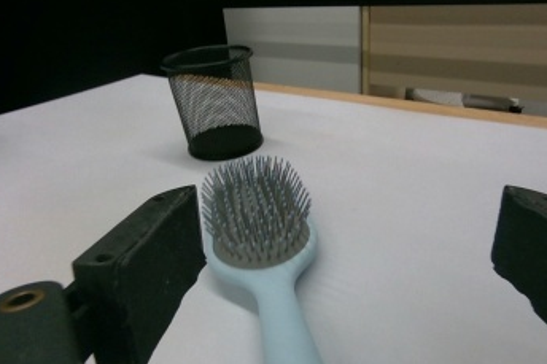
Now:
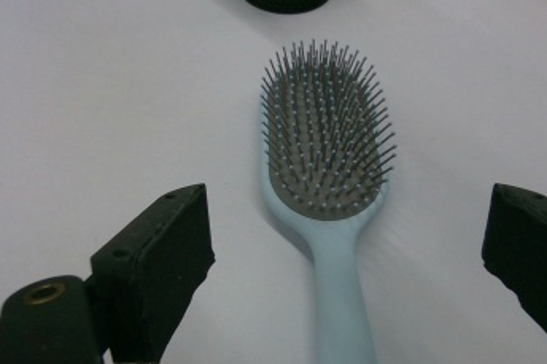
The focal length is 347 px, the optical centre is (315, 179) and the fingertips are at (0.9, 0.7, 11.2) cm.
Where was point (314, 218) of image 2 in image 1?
[253, 269]
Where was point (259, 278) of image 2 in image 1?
[209, 339]
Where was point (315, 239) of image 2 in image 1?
[256, 285]
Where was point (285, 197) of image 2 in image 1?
[227, 259]
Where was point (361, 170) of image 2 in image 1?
[290, 228]
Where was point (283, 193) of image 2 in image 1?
[225, 255]
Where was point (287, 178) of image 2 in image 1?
[227, 244]
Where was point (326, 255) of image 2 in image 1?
[267, 295]
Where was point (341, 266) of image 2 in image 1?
[281, 298]
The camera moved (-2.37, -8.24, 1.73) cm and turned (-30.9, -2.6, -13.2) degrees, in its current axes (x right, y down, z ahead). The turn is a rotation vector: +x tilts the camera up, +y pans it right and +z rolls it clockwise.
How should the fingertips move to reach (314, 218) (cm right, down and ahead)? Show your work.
Same point in image 1: (253, 269)
Lens distortion: small
With the camera's turn undone = (253, 269) rotated by (30.9, 2.6, 13.2) degrees = (271, 64)
Shift in y = 64 - 218 = -154 px
Pixels from centre = 64 - 179 = -115 px
Depth = (focal length · move down - pixels from centre · move ahead) / shift = (347 · (-8.24) - (-115) · 1.73) / (-154) = (-2859.28 - (-198.95)) / (-154) = -2660.33 / (-154) = 17.3 cm
Right of the camera = (x - centre x) · depth / focal length = (314 - 315) · 17.3 / 347 = 0.0 cm
Down from the camera = (y - centre y) · depth / focal length = (218 - 179) · 17.3 / 347 = 1.9 cm
From the fingertips = (right, down, depth) - fingertips = (0.0, 1.9, 17.3) - (0.9, 0.7, 11.2) = (-0.9, 1.2, 6.1) cm
Between the fingers? no
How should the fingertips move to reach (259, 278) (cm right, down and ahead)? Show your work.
Same point in image 1: (209, 339)
Lens distortion: small
With the camera's turn undone = (209, 339) rotated by (30.9, 2.6, 13.2) degrees = (223, 119)
Shift in y = 119 - 278 = -159 px
Pixels from centre = 119 - 179 = -60 px
Depth = (focal length · move down - pixels from centre · move ahead) / shift = (347 · (-8.24) - (-60) · 1.73) / (-159) = (-2859.28 - (-103.8)) / (-159) = -2755.48 / (-159) = 17.3 cm
Right of the camera = (x - centre x) · depth / focal length = (259 - 315) · 17.3 / 347 = -2.8 cm
Down from the camera = (y - centre y) · depth / focal length = (278 - 179) · 17.3 / 347 = 4.9 cm
From the fingertips = (right, down, depth) - fingertips = (-2.8, 4.9, 17.3) - (0.9, 0.7, 11.2) = (-3.7, 4.2, 6.1) cm
Between the fingers? no
